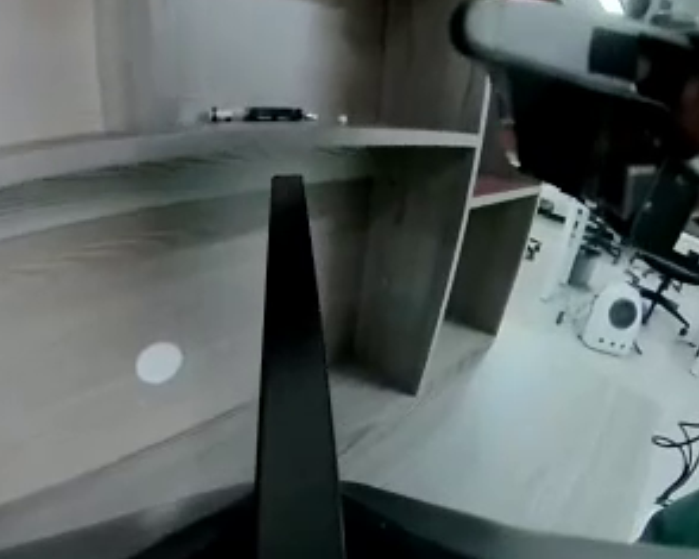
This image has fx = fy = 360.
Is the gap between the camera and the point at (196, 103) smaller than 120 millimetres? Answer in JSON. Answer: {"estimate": false}
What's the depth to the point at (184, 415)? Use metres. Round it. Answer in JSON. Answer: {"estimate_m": 0.38}
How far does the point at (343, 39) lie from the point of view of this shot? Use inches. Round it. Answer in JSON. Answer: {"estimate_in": 14}
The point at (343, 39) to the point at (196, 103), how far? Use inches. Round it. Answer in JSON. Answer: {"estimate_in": 7}
